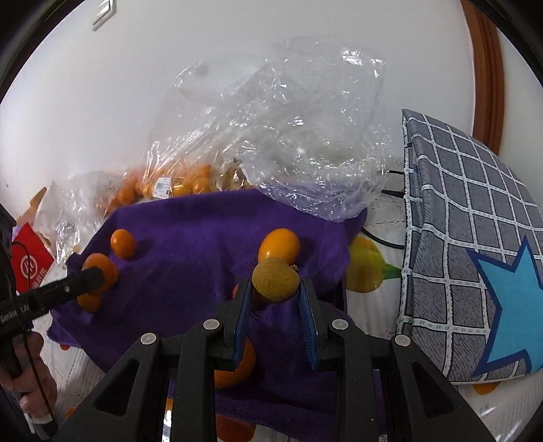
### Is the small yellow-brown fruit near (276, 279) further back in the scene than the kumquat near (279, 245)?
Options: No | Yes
No

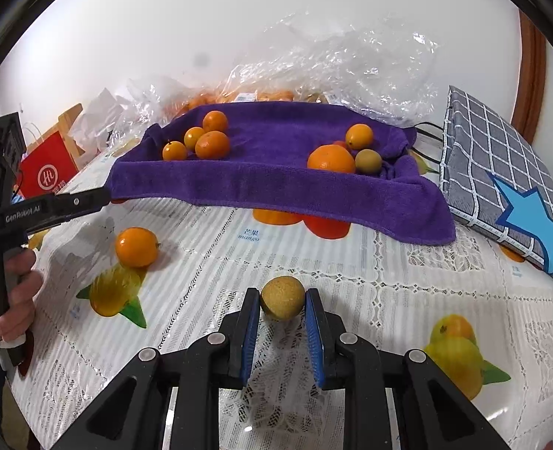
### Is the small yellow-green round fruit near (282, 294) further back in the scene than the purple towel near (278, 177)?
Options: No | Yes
No

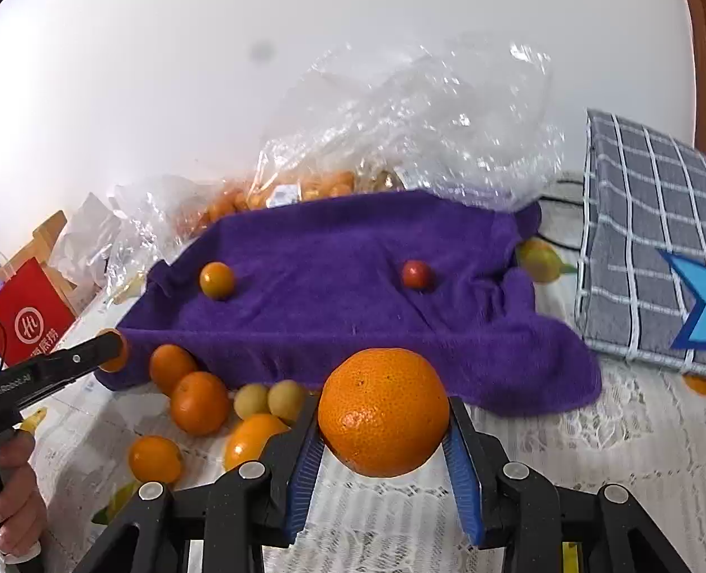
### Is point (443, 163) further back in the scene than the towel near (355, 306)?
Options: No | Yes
Yes

